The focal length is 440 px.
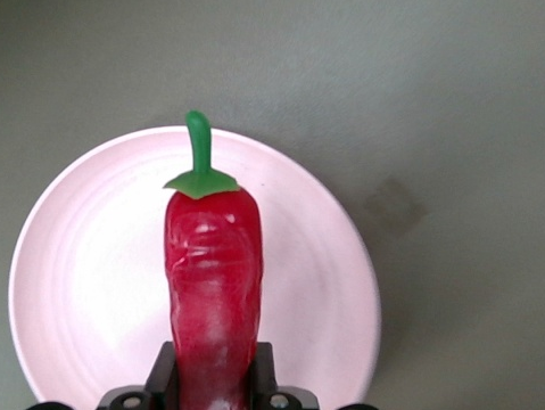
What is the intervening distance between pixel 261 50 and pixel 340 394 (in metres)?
0.19

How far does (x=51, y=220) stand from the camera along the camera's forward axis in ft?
0.77

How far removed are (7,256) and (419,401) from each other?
0.842 feet

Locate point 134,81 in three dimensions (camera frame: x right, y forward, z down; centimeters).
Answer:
(-7.7, 24.2, -6.9)

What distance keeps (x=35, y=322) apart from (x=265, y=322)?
131 millimetres

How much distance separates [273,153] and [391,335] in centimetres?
12.2

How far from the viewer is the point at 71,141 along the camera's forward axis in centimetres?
24.8

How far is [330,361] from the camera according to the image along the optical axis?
0.24 metres

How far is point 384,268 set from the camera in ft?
0.81

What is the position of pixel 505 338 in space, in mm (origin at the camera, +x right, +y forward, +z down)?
(125, 245, 72)

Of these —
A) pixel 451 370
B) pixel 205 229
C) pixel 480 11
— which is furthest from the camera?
pixel 451 370

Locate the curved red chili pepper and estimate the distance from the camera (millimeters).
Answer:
(213, 287), 130 millimeters

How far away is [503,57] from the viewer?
229mm

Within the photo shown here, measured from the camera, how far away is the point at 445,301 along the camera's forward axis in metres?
0.24

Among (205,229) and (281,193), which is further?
(281,193)

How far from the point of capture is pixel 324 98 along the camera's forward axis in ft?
0.78

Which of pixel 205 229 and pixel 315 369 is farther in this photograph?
pixel 315 369

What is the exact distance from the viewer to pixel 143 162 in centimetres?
23.5
